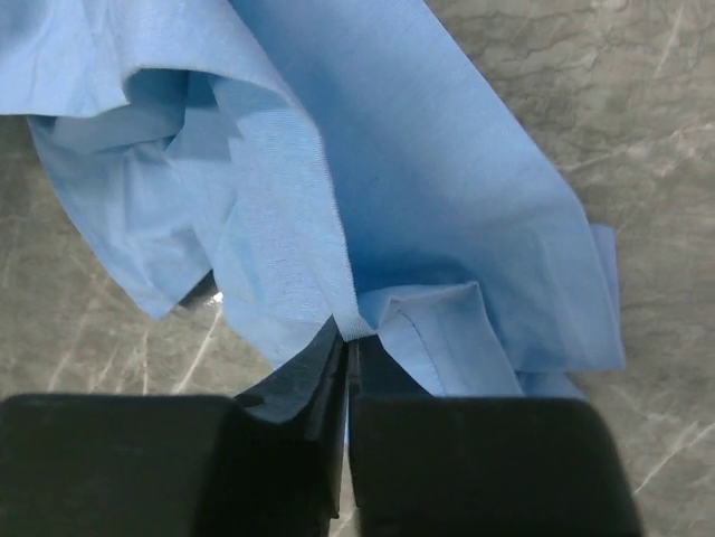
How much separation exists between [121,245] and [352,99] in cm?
15.6

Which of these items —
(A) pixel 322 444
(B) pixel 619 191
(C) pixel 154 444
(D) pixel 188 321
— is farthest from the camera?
(D) pixel 188 321

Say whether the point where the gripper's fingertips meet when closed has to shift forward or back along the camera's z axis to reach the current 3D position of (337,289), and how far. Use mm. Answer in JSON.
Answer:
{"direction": "back", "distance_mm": 22}

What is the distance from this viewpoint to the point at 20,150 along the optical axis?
11.17 inches

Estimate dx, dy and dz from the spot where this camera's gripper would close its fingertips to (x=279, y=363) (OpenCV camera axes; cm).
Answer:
(-4.1, 3.3, 8.6)

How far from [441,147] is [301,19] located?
92mm

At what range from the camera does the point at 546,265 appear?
196 millimetres

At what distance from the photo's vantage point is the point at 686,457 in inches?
7.90

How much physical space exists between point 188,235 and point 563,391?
0.685ft

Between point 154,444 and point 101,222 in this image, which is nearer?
point 154,444

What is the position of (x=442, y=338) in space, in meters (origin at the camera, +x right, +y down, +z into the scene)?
(0.035, 0.033, 0.199)

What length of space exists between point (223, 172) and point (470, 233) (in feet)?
0.406

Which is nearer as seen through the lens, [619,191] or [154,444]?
[154,444]

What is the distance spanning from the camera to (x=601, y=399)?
0.208 meters

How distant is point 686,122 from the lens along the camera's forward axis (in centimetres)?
18.8

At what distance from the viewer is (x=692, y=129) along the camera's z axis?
0.618 feet

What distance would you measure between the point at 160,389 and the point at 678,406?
0.929 ft

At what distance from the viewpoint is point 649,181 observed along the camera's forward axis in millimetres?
194

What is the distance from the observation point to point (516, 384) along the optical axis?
20.6 cm

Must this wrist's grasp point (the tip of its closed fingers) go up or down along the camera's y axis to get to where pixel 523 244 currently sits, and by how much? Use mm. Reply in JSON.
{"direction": "up", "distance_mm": 28}

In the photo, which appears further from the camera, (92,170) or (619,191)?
(92,170)

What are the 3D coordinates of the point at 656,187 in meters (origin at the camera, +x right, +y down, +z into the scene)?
(0.129, -0.035, 0.194)

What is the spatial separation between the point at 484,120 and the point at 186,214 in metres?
0.160

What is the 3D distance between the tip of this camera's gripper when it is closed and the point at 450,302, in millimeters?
68

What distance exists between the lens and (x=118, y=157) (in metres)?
0.246

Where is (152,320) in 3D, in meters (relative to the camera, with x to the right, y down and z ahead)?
(-0.132, 0.033, 0.270)

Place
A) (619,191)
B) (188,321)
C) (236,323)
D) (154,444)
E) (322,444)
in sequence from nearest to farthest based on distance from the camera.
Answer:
(154,444) → (322,444) → (619,191) → (236,323) → (188,321)
